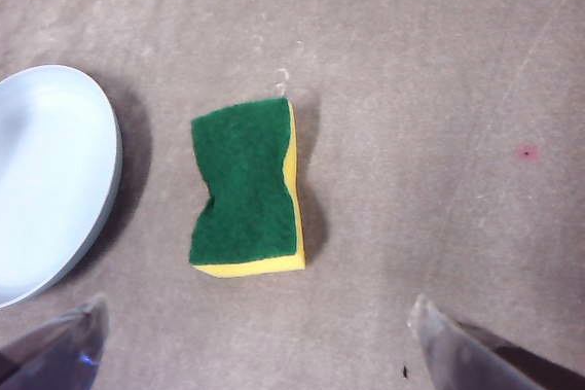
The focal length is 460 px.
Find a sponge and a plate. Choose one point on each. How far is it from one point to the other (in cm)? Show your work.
Sponge: at (248, 231), depth ≈ 26.3 cm
Plate: at (26, 170), depth ≈ 38.2 cm
Offset across the image ≈ 19.2 cm
Depth offset = 38.2 − 26.3 = 11.9 cm
Straight-line distance = √(offset across the image² + depth offset²) = √(19.2² + 11.9²) = 22.6 cm
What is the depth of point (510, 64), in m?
0.267
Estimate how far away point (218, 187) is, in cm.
28.4
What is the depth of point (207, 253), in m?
0.269
